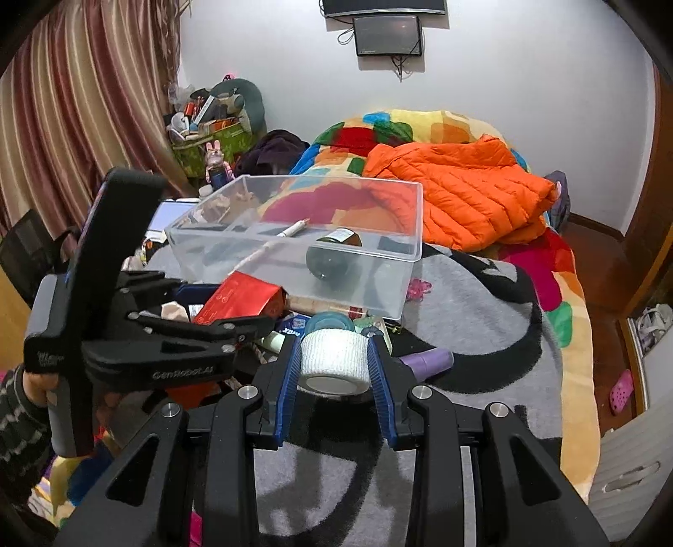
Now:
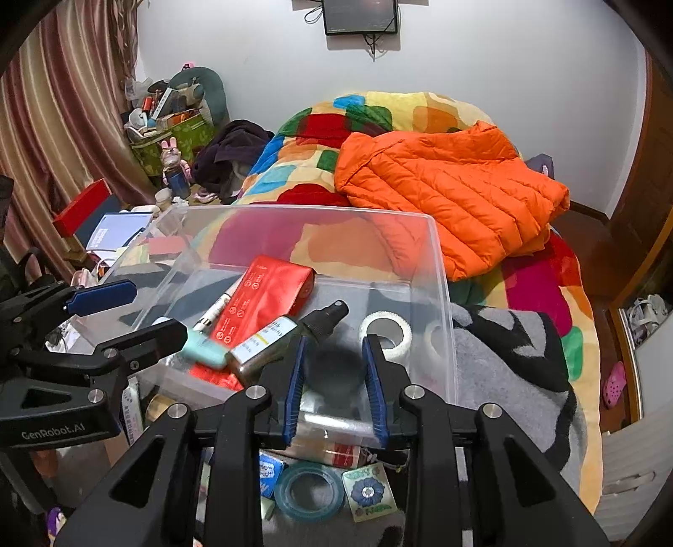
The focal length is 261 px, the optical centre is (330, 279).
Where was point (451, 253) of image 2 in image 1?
[450, 232]
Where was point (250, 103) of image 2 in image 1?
[287, 115]
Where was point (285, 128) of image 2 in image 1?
[321, 138]
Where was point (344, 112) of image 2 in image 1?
[372, 126]
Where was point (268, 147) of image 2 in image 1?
[306, 154]
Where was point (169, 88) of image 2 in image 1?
[211, 96]
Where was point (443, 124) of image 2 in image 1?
[457, 139]
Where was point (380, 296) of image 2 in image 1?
[388, 240]
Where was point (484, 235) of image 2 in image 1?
[477, 219]
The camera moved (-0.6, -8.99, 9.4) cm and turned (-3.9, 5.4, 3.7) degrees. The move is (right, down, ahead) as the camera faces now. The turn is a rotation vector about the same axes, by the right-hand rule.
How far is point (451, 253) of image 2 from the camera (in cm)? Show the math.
Match in image 1: (450, 232)
Lens distortion: too large to triangulate
Depth by eye ~ 34.6 cm
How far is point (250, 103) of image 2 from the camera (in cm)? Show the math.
Match in image 1: (287, 115)
Lens distortion: too large to triangulate
Depth by eye ~ 138.6 cm
